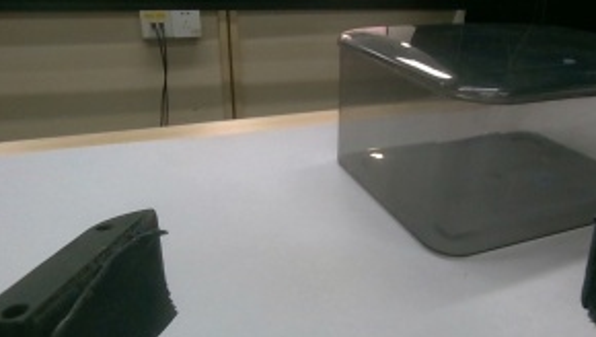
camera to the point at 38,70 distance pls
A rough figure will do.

131 cm.

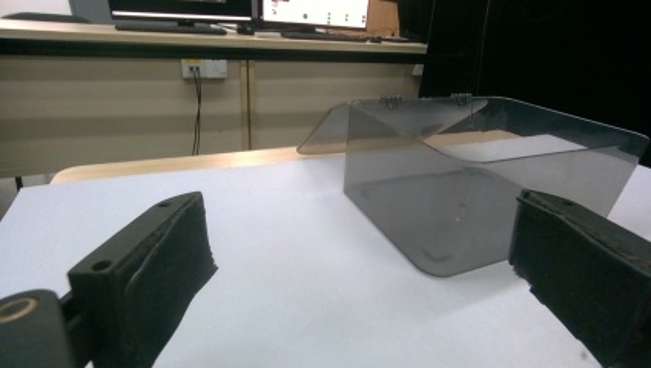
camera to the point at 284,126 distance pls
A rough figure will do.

161 cm.

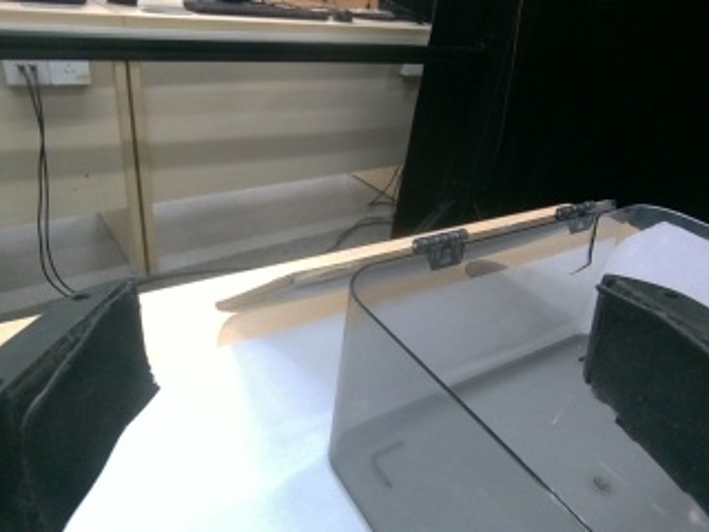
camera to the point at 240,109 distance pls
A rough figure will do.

136 cm.

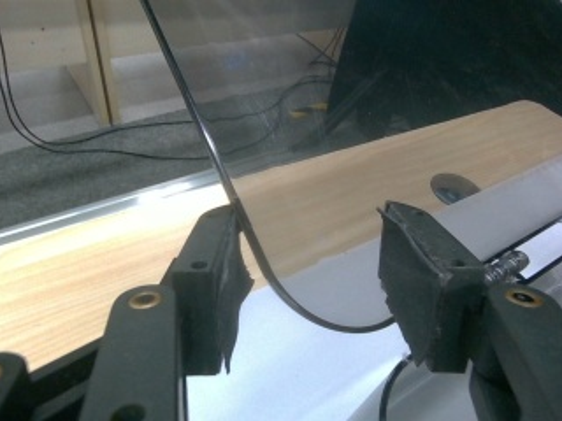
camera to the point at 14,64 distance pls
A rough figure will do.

101 cm.

